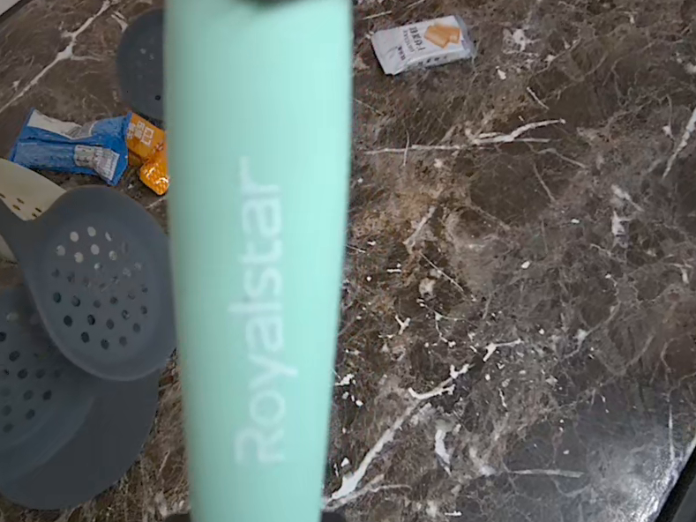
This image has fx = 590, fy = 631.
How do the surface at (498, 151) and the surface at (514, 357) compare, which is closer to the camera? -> the surface at (514, 357)
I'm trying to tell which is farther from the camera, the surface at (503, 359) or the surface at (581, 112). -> the surface at (581, 112)
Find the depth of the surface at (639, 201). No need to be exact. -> around 51 centimeters
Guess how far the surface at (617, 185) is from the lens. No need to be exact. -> around 52 centimeters
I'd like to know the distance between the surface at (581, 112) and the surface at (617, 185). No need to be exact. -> around 7 centimeters
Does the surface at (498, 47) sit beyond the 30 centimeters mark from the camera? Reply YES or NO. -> YES
